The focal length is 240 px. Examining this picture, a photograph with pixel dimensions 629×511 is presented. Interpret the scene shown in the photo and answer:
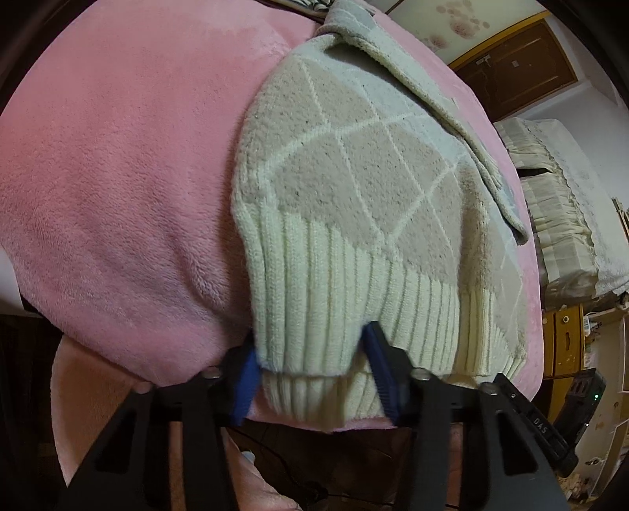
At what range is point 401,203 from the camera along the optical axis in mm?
140

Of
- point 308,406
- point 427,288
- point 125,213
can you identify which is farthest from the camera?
point 427,288

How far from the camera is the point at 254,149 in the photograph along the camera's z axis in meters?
0.086

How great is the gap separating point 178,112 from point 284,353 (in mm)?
117

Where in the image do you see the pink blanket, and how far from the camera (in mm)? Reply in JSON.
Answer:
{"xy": [118, 177], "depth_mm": 68}

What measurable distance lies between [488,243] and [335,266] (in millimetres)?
148

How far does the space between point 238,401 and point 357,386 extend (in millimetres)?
60

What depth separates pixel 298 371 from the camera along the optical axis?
92 mm

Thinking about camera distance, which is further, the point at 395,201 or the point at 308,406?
the point at 395,201

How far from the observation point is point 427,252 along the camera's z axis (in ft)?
0.471

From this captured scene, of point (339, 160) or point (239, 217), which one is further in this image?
point (339, 160)

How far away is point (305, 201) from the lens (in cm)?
9.6

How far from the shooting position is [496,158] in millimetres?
458

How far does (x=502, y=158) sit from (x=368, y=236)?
31.39 inches

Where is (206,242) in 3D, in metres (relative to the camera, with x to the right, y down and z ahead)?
(-0.040, -0.009, 0.085)

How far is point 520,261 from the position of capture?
30.0 centimetres

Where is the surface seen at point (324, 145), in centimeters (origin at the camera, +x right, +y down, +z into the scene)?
(0.6, -6.1, 11.1)

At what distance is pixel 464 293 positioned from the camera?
158mm
